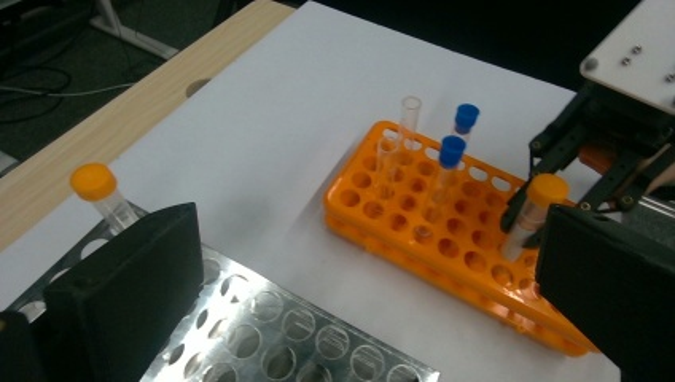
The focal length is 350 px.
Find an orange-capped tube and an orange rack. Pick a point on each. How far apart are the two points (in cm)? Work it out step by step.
Orange-capped tube: at (93, 179), depth ≈ 19.4 cm
Orange rack: at (452, 258), depth ≈ 27.1 cm
Offset in the image plane ≈ 23.6 cm
Depth offset = 27.1 − 19.4 = 7.7 cm
Straight-line distance = √(offset in the image plane² + depth offset²) = √(23.6² + 7.7²) = 24.8 cm
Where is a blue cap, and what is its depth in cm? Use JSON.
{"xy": [452, 145], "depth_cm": 22.7}
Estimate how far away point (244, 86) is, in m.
0.438
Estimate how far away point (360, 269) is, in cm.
31.2
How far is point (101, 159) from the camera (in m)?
0.383
